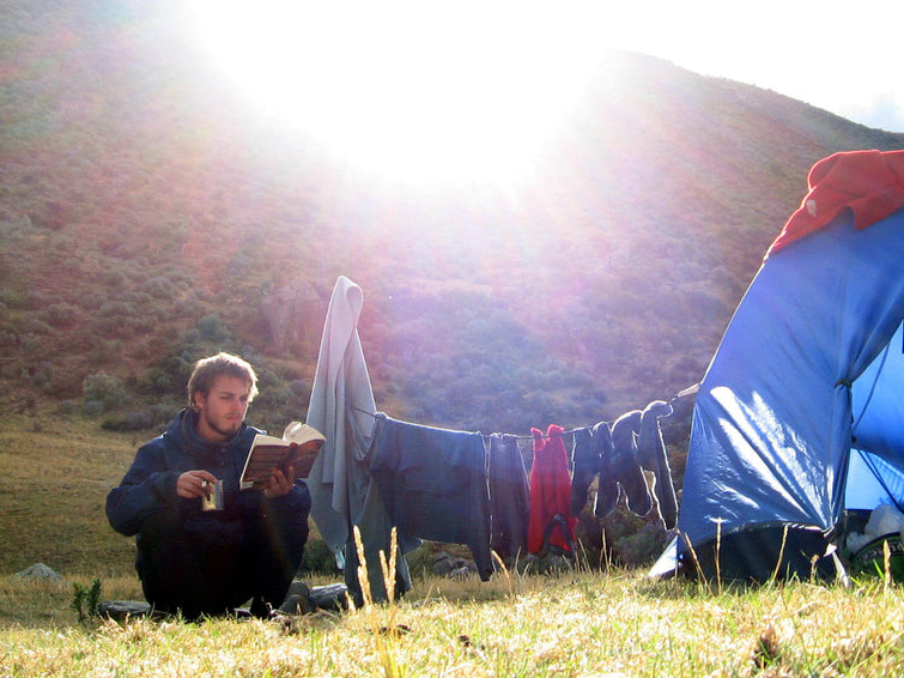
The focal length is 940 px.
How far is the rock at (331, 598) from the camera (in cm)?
529.3
